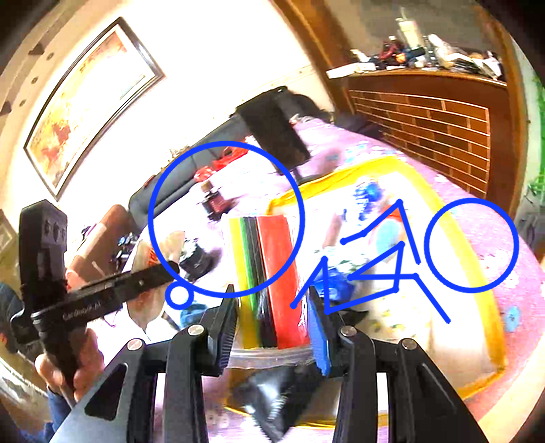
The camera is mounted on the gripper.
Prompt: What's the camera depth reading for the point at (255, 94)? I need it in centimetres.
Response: About 150.0 centimetres.

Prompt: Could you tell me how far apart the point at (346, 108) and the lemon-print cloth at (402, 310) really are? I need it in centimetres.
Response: About 164.7 centimetres.

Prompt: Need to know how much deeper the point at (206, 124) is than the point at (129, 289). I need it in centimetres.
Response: About 145.0 centimetres.

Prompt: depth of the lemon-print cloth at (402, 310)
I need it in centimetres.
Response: About 14.0 centimetres.

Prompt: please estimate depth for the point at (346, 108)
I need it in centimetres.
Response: About 132.0 centimetres.

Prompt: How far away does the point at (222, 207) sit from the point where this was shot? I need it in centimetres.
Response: About 48.1 centimetres.

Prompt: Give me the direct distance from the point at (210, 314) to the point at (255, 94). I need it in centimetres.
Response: About 188.6 centimetres.

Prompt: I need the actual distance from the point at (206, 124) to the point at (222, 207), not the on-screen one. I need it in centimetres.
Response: About 147.4 centimetres.

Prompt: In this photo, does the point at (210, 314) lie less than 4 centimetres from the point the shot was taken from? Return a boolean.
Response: False

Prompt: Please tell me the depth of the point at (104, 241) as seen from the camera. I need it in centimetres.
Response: About 134.3 centimetres.

